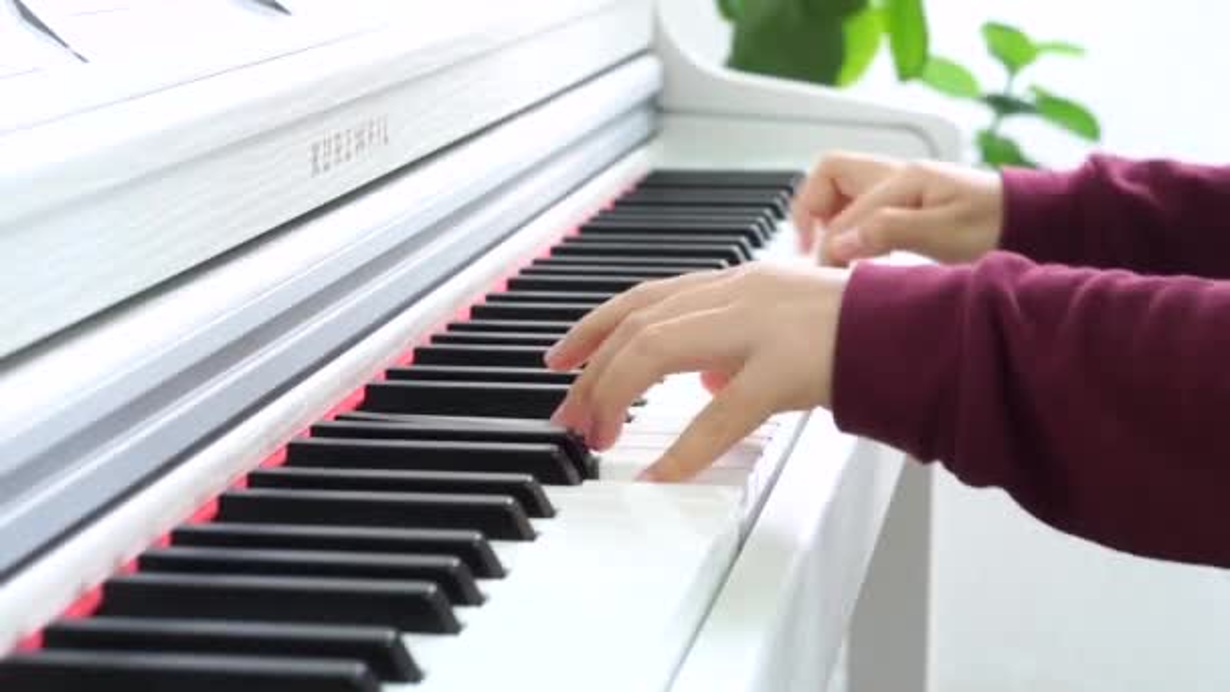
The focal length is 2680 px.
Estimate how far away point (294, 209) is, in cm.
74.9
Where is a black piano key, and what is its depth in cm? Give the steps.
Location: (237, 642)
Opposite edges: (43, 630), (407, 650)
Size in pixels = sqrt((407 - 43)^2 + (650 - 630)^2) = 365 px
Real size ≈ 8.0 cm
Distance from the camera = focal length * real size / size in pixels = 2680 * 8.0 / 365 = 58.7 cm
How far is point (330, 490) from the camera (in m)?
0.679
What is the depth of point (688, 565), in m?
0.641
